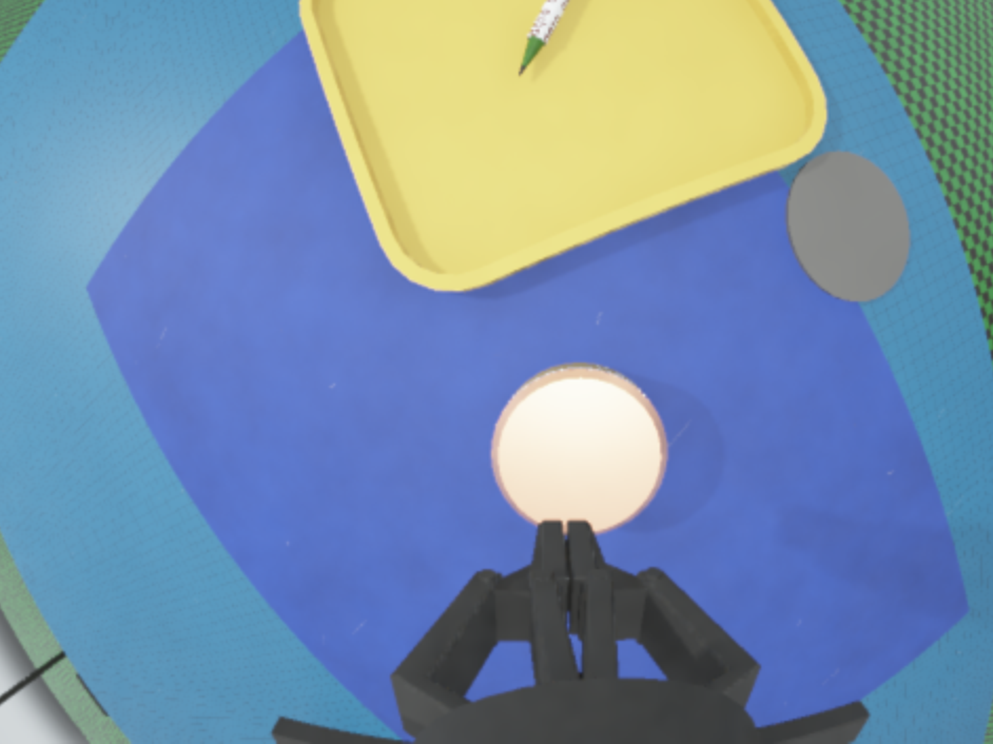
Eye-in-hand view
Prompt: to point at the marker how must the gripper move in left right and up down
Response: 0.004 meters left / 0.234 meters up

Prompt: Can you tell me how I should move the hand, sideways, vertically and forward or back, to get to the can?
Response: 0.010 meters right / 0.011 meters up / 0.069 meters forward

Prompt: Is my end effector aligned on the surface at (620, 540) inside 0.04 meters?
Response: no

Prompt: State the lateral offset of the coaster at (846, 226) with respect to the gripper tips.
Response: 0.167 meters right

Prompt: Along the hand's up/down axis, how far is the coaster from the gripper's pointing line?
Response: 0.125 meters up

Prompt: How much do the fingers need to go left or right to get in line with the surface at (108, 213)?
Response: 0.352 meters left

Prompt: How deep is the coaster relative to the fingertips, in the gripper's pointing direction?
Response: 0.097 meters

